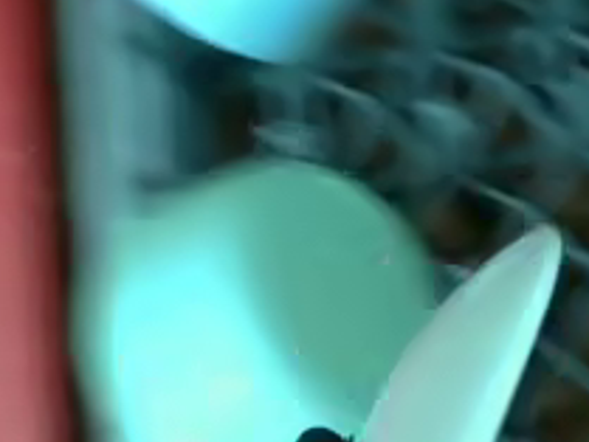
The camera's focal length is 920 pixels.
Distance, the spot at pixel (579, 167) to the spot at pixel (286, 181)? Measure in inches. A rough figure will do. 5 in
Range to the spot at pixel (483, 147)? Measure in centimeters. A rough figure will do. 36 cm
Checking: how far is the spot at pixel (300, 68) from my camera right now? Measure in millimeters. 376 mm
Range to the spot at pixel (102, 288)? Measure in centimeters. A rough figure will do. 27 cm
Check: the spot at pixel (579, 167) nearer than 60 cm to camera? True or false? true
